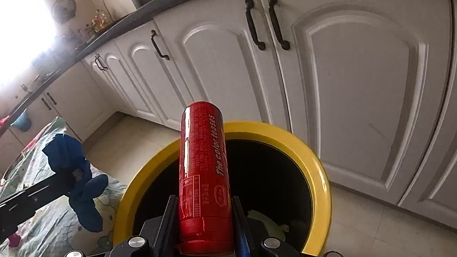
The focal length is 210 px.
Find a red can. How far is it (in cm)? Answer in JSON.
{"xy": [203, 179], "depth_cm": 10.4}
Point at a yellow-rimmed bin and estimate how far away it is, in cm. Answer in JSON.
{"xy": [322, 187], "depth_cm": 18.9}
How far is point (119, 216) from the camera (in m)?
0.27
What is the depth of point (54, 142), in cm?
14.0
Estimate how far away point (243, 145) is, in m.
0.32
